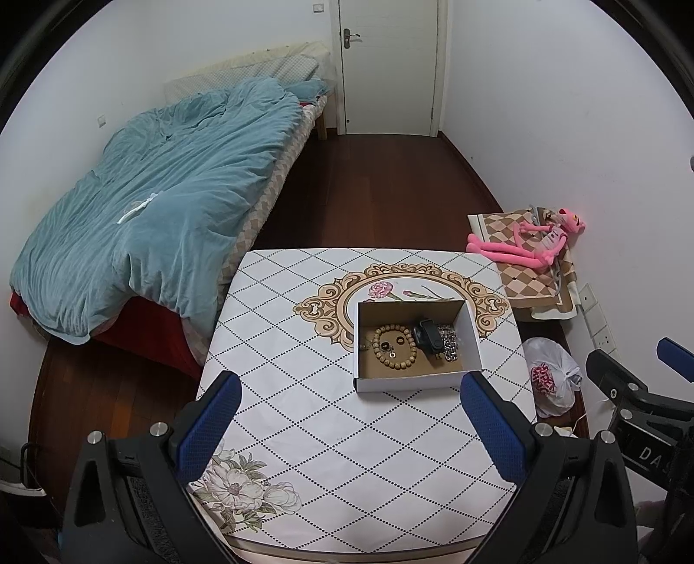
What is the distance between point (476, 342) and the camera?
1.150 feet

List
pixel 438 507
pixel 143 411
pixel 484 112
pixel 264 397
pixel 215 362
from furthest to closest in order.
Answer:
pixel 484 112
pixel 143 411
pixel 215 362
pixel 264 397
pixel 438 507

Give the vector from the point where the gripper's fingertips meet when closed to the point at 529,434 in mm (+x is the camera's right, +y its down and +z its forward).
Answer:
(59, 11, -67)

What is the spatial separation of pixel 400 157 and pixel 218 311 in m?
1.846

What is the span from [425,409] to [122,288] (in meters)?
0.597

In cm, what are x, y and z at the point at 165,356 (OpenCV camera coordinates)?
(-49.9, 16.8, 58.7)

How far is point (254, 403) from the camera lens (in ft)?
1.234

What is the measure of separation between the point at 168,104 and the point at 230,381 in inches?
92.33

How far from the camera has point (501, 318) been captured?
17.74 inches

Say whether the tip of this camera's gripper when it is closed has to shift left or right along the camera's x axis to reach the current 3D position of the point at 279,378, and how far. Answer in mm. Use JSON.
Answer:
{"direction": "left", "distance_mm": 111}

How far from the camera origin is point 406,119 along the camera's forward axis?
200.6 cm

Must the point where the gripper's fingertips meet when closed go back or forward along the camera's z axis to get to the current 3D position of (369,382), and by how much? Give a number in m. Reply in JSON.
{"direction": "forward", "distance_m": 0.211}

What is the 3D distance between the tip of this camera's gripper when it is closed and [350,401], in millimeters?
278

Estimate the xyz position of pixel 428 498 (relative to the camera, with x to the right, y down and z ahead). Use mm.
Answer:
(111, 284, 281)

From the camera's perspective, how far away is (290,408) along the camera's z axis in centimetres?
37.3

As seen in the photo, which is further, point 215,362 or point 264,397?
point 215,362

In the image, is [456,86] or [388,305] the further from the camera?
[456,86]

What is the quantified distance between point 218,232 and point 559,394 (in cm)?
103.8

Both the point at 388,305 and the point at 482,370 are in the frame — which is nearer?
the point at 482,370

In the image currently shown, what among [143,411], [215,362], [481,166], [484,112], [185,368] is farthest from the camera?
[481,166]

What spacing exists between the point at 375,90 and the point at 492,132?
1.171 metres

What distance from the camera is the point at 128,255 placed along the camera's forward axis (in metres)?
0.363

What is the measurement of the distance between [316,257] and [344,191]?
1.114m

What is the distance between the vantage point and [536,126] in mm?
788

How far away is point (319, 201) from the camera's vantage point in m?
1.461

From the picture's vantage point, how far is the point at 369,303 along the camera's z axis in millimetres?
403

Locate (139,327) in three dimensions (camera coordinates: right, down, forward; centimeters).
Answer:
(-53.2, 8.3, 52.0)
